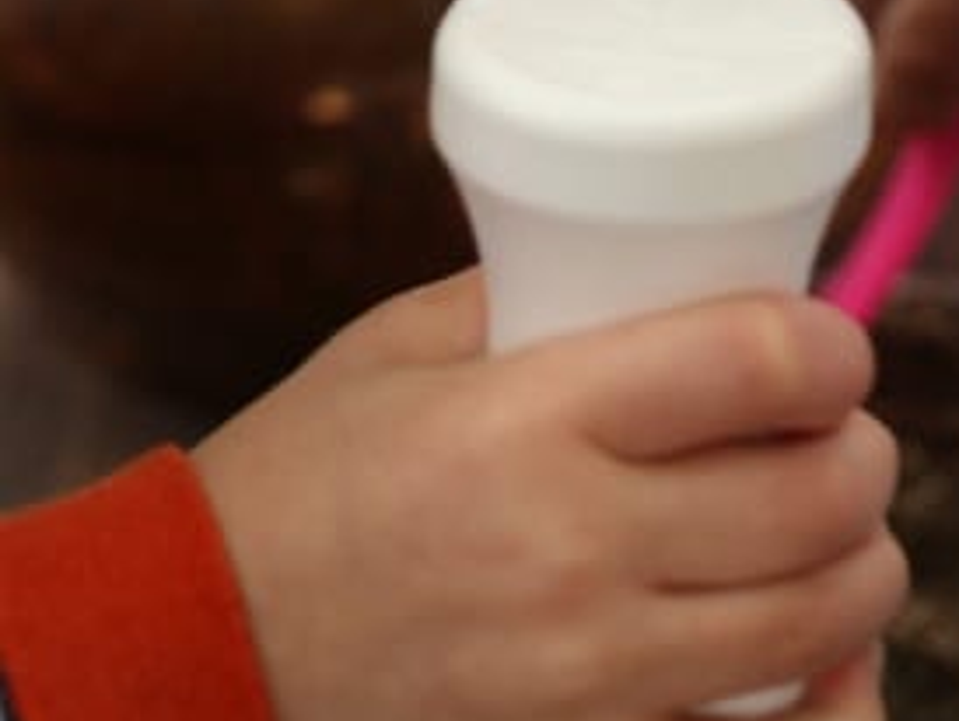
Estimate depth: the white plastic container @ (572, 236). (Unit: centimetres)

60.8 cm.

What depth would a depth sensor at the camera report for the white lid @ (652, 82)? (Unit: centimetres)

60.3 cm.

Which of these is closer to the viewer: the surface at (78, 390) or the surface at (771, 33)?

The surface at (771, 33).

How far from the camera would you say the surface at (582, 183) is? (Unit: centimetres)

59.9 cm.

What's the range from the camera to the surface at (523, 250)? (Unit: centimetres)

61.5 cm.

